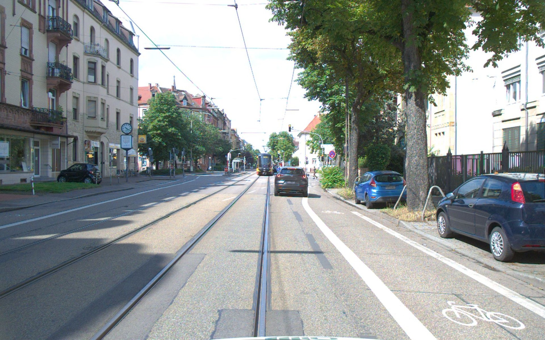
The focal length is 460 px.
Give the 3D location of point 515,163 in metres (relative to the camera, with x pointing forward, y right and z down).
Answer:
(16.79, 8.74, -0.12)

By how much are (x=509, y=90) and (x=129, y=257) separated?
28095mm

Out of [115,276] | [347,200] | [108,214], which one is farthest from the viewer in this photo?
[347,200]

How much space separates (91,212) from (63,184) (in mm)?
16035

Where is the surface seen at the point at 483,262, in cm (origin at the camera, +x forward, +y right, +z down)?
(815, 368, 161)

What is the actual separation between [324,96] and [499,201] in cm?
2915

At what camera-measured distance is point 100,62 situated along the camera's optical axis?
43.2 meters

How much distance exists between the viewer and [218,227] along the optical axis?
452 inches

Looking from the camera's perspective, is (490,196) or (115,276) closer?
(115,276)

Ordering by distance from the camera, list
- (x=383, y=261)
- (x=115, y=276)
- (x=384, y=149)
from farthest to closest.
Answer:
(x=384, y=149) → (x=383, y=261) → (x=115, y=276)

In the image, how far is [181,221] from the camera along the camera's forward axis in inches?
503

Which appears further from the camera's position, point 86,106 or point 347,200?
point 86,106

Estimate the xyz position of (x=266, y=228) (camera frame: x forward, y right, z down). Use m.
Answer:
(11.54, -0.27, 1.47)

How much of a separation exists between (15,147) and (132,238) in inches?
1235

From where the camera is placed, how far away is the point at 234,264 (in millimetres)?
7092

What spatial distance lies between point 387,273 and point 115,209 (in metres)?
12.3

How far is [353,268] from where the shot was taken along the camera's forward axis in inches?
273

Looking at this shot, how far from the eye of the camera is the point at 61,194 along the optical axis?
24.2m

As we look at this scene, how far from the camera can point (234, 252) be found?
8.18 m

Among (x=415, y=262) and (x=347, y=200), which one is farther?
(x=347, y=200)

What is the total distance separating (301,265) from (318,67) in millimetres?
23018

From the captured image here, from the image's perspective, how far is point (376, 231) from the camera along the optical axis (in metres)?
11.7

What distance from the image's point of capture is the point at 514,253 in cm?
838
